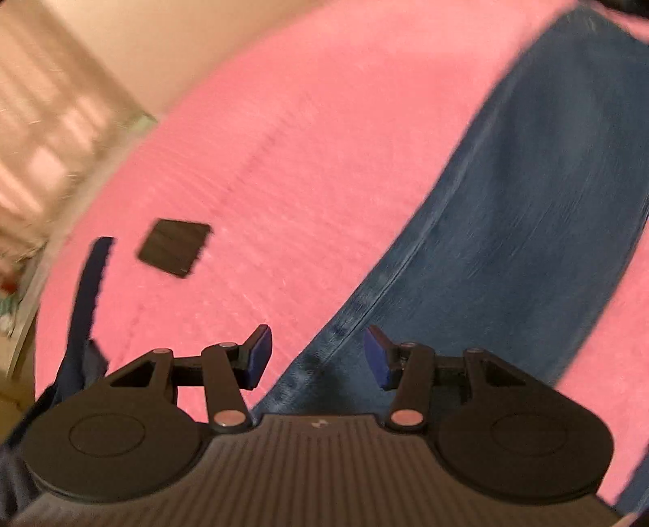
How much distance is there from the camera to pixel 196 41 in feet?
2.745

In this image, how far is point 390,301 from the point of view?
0.202 metres

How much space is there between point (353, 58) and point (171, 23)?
2.795 feet

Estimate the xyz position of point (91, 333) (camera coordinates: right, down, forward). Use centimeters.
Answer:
(-36.8, 11.7, 37.8)

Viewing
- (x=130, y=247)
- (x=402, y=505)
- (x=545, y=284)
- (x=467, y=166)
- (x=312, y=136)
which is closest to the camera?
(x=402, y=505)

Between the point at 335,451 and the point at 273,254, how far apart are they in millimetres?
233

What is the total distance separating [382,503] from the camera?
0.040m

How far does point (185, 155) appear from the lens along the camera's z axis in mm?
484

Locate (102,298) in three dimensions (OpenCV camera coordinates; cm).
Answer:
(-36.1, 6.2, 40.8)

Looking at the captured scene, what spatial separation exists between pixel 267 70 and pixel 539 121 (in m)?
0.520

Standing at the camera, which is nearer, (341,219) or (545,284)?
(545,284)

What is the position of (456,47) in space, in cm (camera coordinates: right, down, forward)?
(19.5, -30.5, 32.1)

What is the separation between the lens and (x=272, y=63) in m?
0.544

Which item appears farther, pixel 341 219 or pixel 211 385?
pixel 341 219

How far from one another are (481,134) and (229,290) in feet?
0.901

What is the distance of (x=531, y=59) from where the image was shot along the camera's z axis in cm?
23.8

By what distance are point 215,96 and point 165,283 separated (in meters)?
0.466

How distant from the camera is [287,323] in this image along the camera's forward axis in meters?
0.239

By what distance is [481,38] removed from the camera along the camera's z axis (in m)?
0.311

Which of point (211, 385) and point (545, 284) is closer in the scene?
point (211, 385)

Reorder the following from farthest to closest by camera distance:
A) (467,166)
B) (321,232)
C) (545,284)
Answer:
(321,232)
(467,166)
(545,284)

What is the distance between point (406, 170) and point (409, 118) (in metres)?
0.078

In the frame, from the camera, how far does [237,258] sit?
297mm
